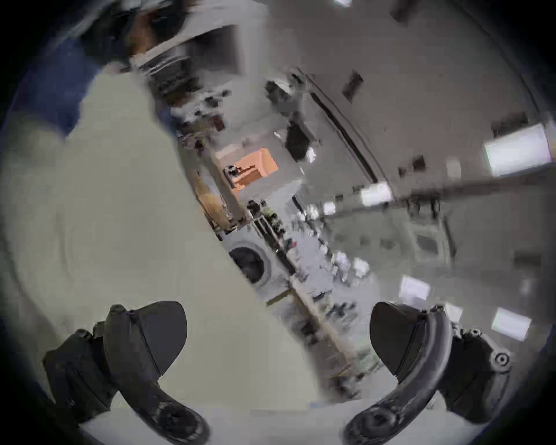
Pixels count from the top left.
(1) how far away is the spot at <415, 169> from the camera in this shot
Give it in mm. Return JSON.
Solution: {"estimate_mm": 3528}
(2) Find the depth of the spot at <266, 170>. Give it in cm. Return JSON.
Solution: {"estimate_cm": 657}
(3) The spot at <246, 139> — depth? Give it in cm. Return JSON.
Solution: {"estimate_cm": 564}
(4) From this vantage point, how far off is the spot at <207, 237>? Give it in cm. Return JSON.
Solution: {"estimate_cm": 73}
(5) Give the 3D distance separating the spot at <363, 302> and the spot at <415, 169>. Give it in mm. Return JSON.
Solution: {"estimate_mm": 5154}
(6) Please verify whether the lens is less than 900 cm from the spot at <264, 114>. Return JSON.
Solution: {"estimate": true}
